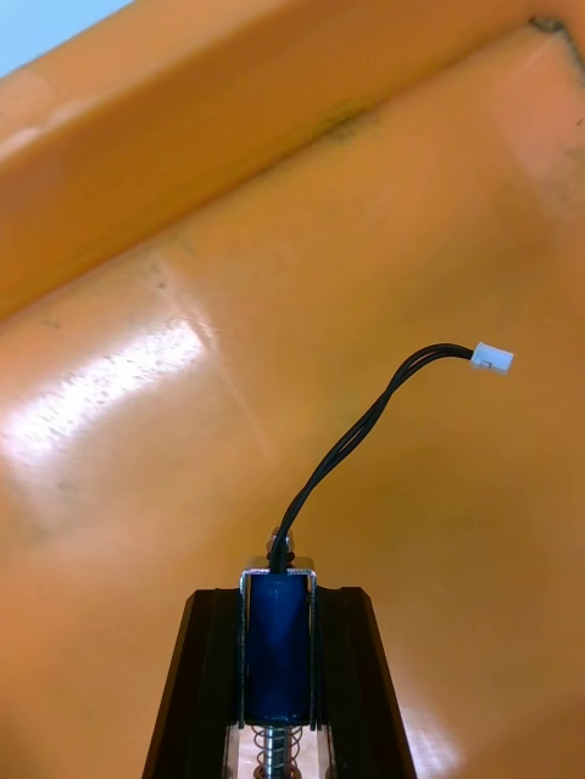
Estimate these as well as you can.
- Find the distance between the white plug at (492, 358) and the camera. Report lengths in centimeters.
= 16.0
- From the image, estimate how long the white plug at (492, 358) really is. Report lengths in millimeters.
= 13
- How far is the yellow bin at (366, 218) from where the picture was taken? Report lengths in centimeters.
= 15.9
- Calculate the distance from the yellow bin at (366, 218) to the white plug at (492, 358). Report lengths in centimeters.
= 6.3
